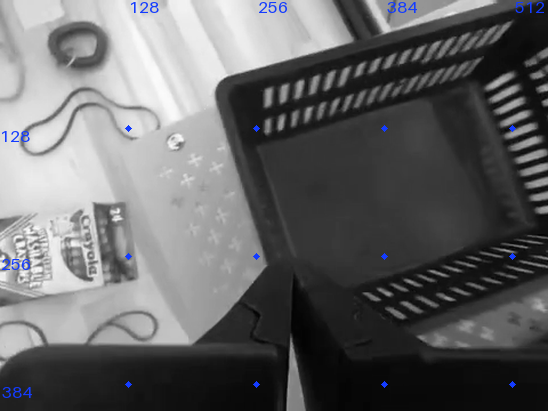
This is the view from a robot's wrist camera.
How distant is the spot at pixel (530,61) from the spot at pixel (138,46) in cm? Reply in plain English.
Somewhere around 32.2 centimeters.
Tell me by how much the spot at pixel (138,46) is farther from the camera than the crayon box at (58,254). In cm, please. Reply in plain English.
5.8 centimeters behind.
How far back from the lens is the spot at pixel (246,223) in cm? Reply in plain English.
18.6 centimeters, roughly.
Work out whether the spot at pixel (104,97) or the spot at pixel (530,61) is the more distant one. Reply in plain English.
The more distant is the spot at pixel (104,97).
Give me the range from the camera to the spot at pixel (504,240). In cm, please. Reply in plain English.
Approximately 19.2 centimeters.
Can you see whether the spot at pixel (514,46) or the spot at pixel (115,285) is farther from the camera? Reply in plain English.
The spot at pixel (115,285) is deeper.
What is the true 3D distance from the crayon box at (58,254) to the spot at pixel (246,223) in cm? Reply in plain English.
My estimate is 20.1 centimeters.
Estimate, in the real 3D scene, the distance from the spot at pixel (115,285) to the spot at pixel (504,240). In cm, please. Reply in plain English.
29.2 centimeters or so.
